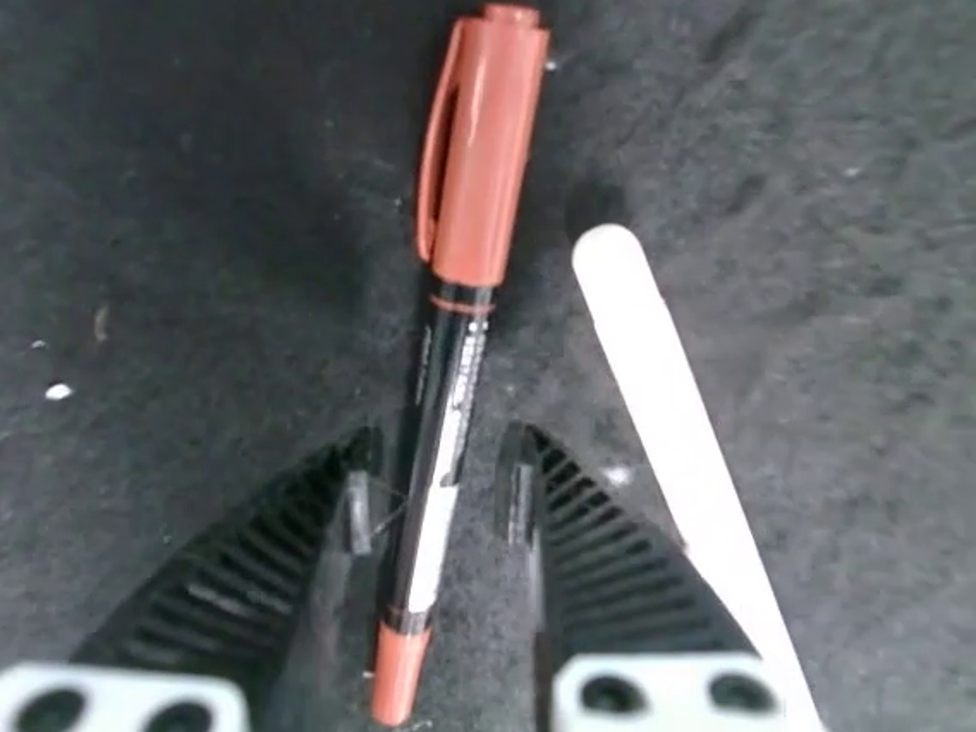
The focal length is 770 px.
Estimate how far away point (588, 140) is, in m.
0.13
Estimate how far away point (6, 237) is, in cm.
13.5
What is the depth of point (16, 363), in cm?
14.3
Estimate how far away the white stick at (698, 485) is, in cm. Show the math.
True span ≈ 1.3 cm
Edges: (666, 499), (728, 474)
Apparent span = √((728 - 666)² + (499 - 474)²) = 67 px
Depth = focal length · true span / apparent span = 770 · 1.3 / 67 = 14.9 cm
